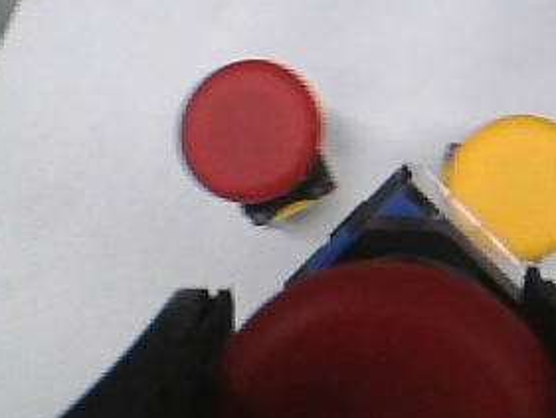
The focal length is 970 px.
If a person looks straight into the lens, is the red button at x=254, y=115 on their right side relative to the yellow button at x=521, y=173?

yes

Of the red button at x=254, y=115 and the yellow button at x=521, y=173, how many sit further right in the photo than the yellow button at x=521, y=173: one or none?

none

